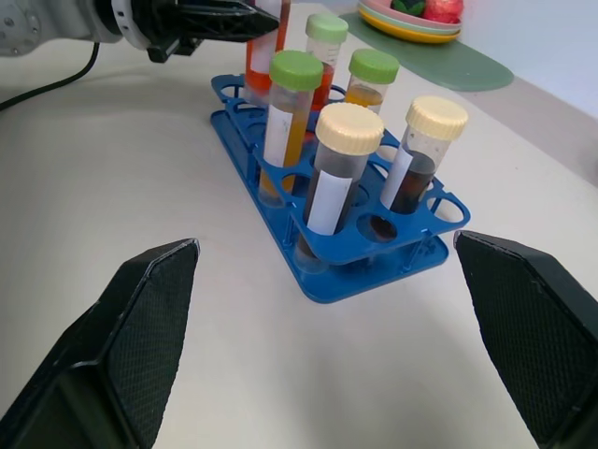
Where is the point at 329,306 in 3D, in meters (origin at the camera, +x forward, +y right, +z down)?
(0.246, 0.021, 0.055)

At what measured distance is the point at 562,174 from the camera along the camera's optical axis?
419 mm

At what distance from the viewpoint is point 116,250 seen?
9.82 inches

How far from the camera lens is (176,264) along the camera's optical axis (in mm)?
83

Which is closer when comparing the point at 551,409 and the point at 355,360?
the point at 551,409

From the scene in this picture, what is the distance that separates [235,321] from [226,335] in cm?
1.1

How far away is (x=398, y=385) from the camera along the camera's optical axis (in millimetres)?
213

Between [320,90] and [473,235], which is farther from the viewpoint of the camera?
[320,90]

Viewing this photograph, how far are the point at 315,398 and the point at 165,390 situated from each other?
0.145 meters

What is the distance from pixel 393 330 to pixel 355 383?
47 mm

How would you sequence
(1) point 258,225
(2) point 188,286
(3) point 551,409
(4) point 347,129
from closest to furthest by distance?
(3) point 551,409 < (2) point 188,286 < (4) point 347,129 < (1) point 258,225

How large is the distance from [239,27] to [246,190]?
124 millimetres

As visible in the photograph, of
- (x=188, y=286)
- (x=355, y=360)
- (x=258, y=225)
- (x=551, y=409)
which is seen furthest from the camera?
(x=258, y=225)

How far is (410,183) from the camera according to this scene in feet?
0.785

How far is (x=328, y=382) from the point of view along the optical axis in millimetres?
209

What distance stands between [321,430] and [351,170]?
0.137 metres

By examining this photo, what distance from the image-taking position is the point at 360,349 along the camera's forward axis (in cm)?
22.7

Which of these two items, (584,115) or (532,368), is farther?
(584,115)

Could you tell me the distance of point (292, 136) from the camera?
0.254 metres

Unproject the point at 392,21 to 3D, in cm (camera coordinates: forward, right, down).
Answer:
(62.2, 16.1, -34.2)

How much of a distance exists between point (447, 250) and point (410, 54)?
1.482 feet

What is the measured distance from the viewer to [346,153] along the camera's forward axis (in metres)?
0.186

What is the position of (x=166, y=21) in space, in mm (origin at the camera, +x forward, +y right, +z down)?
(265, -96, -146)
